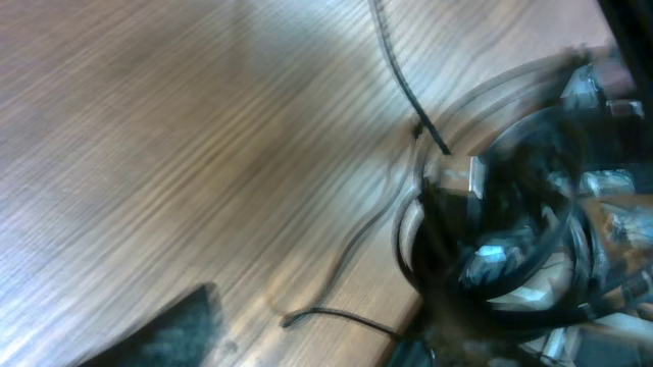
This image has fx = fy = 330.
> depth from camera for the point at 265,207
Roughly 215 millimetres.
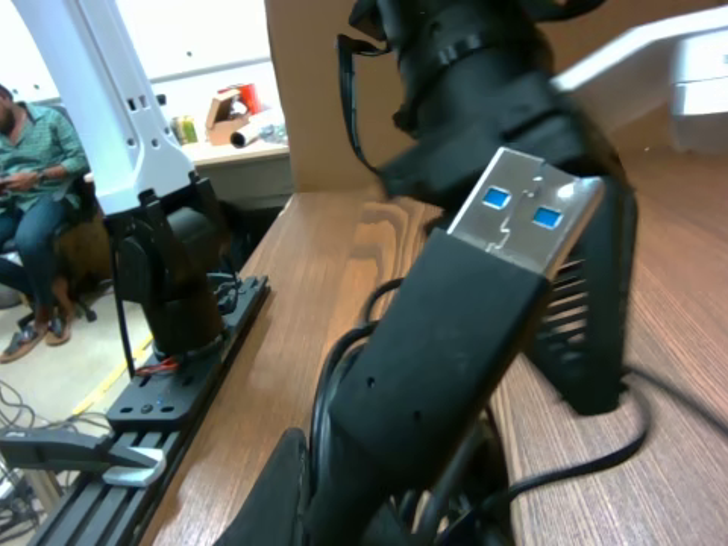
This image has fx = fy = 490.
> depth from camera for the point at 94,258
Roughly 2360 millimetres.
